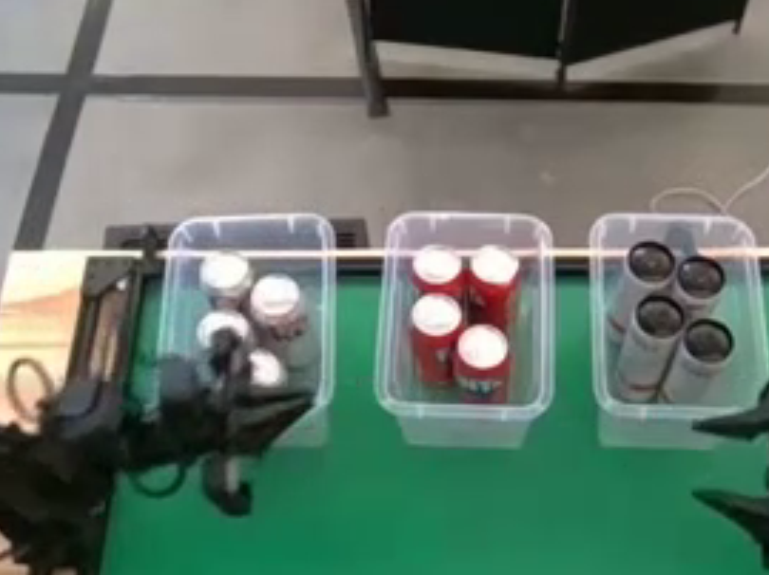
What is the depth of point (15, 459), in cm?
82.5
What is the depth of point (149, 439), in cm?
87.1
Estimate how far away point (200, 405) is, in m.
0.869
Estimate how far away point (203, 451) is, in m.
0.870
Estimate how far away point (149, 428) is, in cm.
87.1
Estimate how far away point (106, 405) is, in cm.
80.8
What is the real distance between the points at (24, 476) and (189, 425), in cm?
15.9
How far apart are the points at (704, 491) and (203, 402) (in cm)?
48.1
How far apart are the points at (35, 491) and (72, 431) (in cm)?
9.9
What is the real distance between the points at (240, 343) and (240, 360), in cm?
1.7
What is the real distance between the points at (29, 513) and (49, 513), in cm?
1.9
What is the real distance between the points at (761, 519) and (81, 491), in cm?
64.7
